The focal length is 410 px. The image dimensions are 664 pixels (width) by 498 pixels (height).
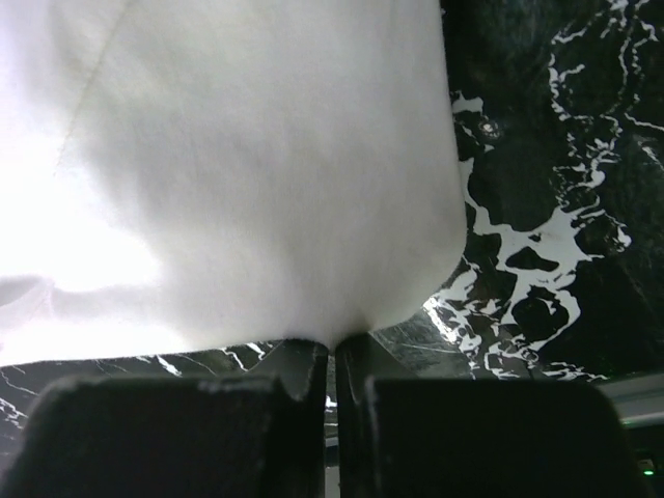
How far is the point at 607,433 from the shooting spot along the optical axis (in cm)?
3.2

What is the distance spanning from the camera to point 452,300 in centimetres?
15.6

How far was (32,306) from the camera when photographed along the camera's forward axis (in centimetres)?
14.3

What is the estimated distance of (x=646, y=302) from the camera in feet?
0.481

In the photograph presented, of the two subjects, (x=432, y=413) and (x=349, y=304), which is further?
(x=349, y=304)

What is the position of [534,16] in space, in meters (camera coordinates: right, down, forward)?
(0.044, -0.053, 0.089)

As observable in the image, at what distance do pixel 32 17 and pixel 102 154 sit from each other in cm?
3.4

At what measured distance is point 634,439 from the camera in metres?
0.210

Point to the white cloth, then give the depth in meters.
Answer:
[260,176], 0.112 meters

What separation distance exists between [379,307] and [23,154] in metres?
0.113

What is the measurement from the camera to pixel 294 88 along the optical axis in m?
0.099

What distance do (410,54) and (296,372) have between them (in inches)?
2.97

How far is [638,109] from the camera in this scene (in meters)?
0.101

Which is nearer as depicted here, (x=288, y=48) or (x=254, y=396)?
(x=254, y=396)

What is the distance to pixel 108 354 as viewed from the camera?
5.79 inches

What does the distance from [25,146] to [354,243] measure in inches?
3.86

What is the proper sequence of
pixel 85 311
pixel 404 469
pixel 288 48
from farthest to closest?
1. pixel 85 311
2. pixel 288 48
3. pixel 404 469

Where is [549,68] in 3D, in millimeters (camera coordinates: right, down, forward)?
(51, -44, 96)
